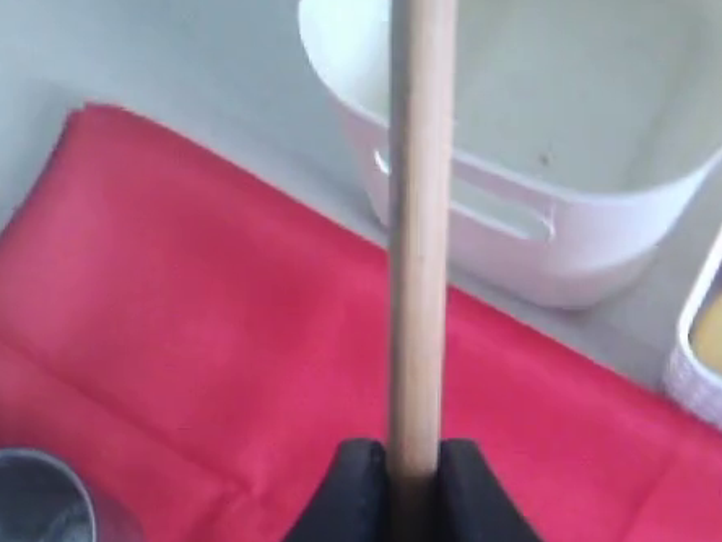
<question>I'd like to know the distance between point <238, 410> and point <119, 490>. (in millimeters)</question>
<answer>69 millimeters</answer>
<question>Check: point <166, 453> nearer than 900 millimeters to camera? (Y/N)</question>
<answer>Y</answer>
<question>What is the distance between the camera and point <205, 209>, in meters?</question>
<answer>0.444 meters</answer>
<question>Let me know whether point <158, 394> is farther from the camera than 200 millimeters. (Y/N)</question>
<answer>Y</answer>
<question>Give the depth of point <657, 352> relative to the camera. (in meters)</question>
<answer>0.394 meters</answer>
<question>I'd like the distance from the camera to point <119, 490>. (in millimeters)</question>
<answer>405 millimeters</answer>
